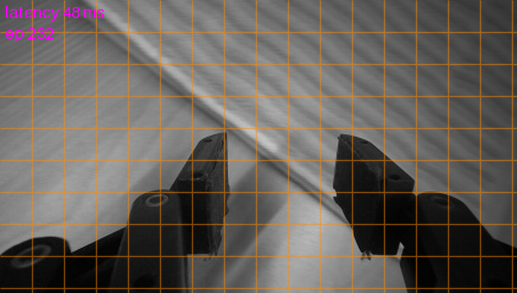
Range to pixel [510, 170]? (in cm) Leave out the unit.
17.8
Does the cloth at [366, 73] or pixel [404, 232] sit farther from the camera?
cloth at [366, 73]
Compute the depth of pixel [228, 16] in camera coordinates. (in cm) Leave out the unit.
16.7
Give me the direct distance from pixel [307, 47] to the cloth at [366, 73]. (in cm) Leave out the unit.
4.3
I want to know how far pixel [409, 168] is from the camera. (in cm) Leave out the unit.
16.3
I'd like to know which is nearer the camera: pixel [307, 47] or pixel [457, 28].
pixel [307, 47]
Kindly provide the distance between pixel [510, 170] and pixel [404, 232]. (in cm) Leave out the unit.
16.8
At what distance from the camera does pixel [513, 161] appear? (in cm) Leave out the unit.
18.1
